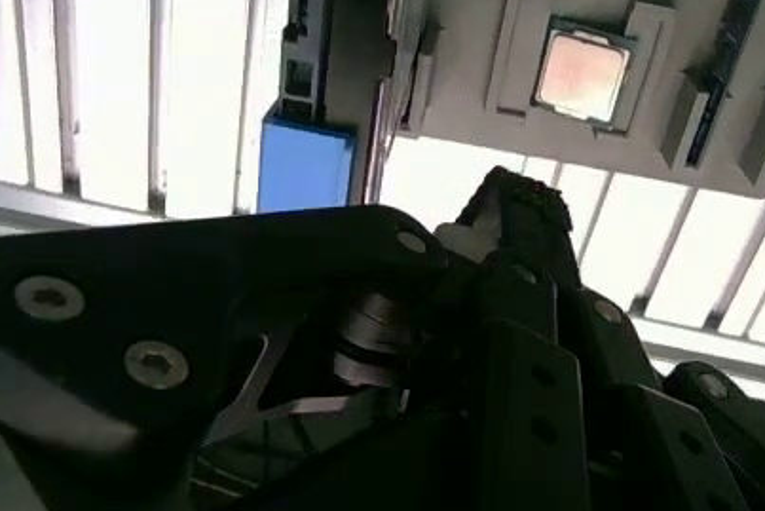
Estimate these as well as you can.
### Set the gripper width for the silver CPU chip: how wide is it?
3.2 centimeters

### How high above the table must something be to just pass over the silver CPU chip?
2.0 centimeters

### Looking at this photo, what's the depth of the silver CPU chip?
30.1 centimeters

